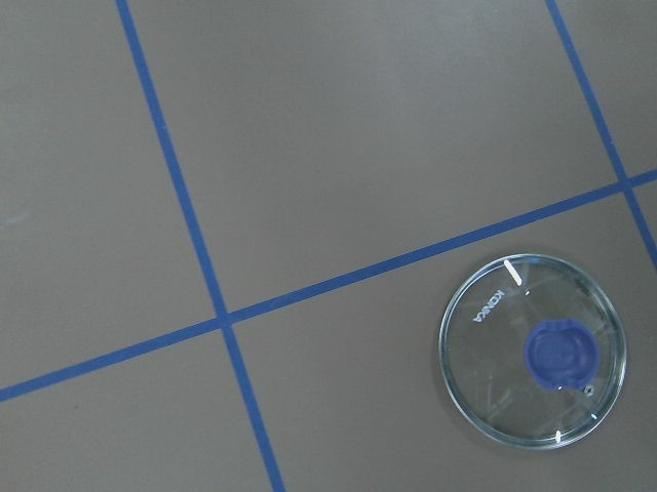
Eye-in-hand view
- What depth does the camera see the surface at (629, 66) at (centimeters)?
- About 47.2 cm.
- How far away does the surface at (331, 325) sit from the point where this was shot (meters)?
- About 0.428 m.
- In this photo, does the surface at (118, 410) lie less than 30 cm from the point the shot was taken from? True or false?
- False.
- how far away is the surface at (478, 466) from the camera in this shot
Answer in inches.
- About 16.7 in.
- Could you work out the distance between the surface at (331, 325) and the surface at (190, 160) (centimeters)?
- About 19.7 cm.
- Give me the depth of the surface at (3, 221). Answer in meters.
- About 0.419 m.
